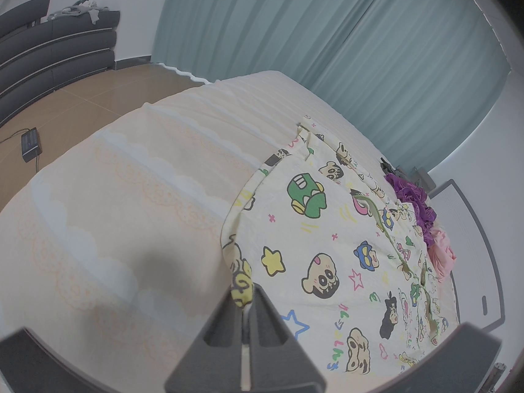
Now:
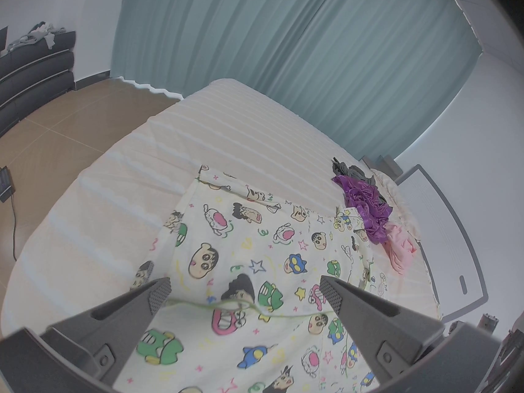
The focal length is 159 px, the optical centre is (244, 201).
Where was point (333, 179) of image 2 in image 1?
[384, 177]
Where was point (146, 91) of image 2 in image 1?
[187, 78]
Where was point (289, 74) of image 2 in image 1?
[333, 73]
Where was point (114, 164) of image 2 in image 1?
[193, 101]
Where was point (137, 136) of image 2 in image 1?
[212, 88]
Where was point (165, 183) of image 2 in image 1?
[256, 131]
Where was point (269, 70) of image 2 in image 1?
[313, 68]
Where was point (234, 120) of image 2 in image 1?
[296, 102]
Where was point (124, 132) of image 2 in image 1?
hidden
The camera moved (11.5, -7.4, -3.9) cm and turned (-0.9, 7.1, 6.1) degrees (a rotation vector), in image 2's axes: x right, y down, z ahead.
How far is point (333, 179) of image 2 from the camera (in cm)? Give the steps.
Match in image 1: (384, 177)
Lens distortion: too large to triangulate
Depth by eye ~ 59.5 cm
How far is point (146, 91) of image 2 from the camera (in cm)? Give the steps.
Match in image 1: (187, 78)
Lens distortion: too large to triangulate
Depth by eye ~ 123.3 cm
